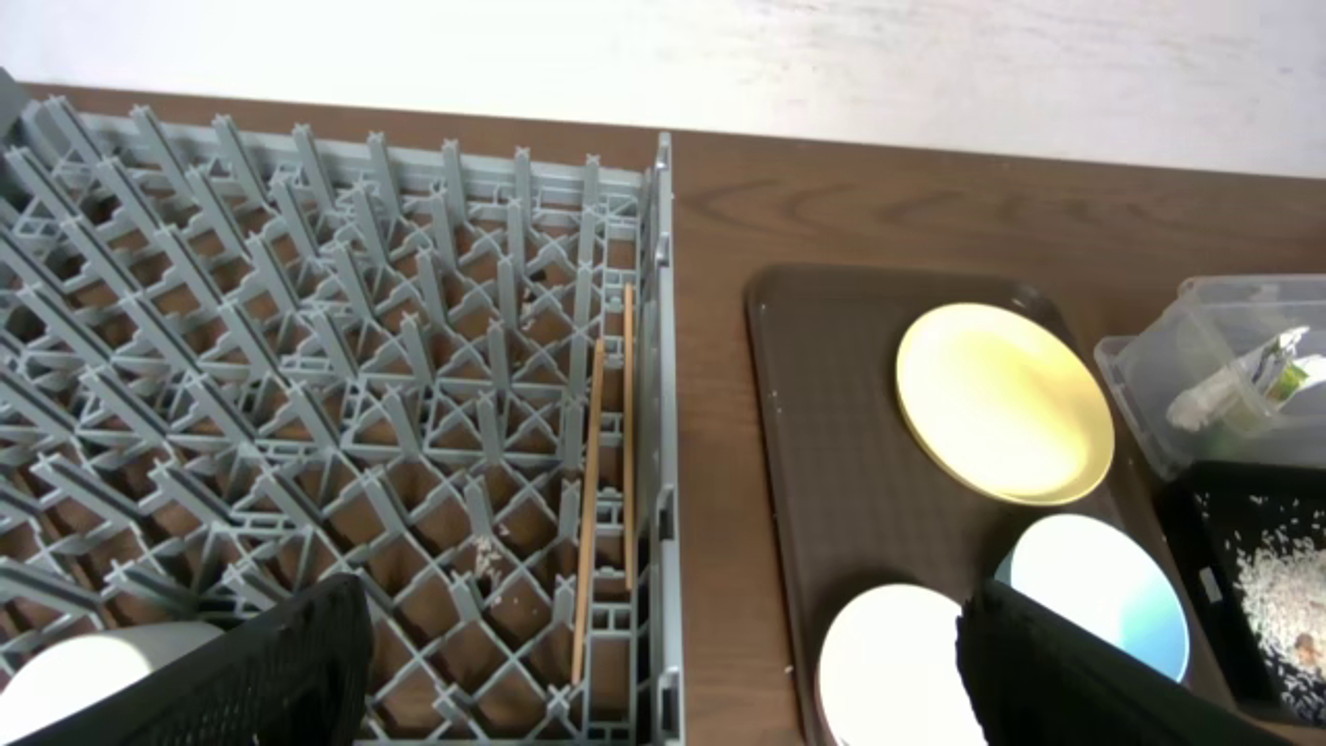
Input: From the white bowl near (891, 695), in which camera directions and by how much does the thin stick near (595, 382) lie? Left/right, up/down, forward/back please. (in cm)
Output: 19.5 left, 19.7 up, 7.1 forward
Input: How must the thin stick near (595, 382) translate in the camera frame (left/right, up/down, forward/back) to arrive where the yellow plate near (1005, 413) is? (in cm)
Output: 33.1 right, 2.6 down, 5.8 forward
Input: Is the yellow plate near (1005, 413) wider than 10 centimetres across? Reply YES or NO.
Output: YES
